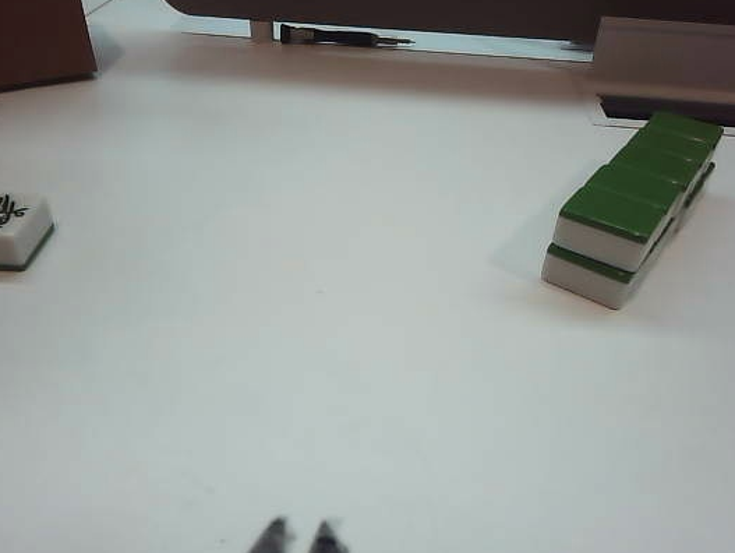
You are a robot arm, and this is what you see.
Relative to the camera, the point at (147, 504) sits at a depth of 22.6 cm.
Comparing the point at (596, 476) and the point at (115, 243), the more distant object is the point at (115, 243).
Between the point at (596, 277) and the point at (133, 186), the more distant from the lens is the point at (133, 186).
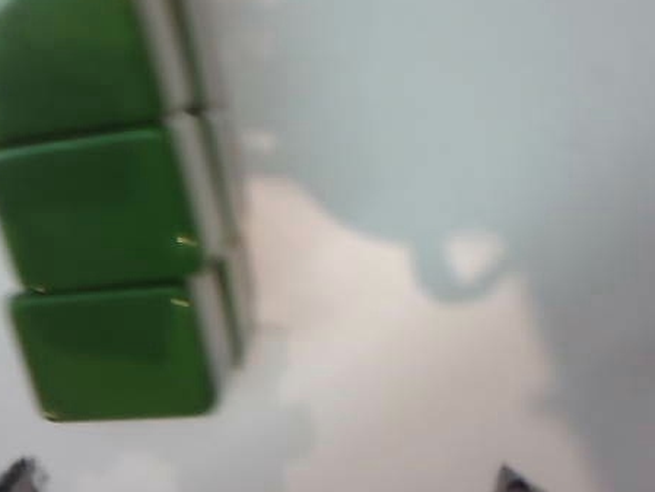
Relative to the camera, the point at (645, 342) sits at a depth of 17.8 cm.
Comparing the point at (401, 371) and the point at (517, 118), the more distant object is the point at (401, 371).
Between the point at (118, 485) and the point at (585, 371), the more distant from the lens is the point at (118, 485).
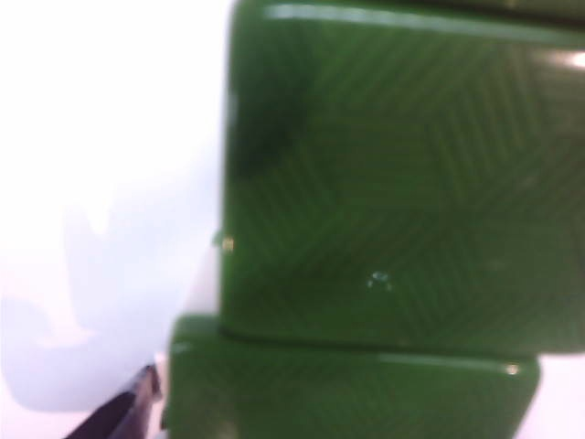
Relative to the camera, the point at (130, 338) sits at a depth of 9.9 cm.
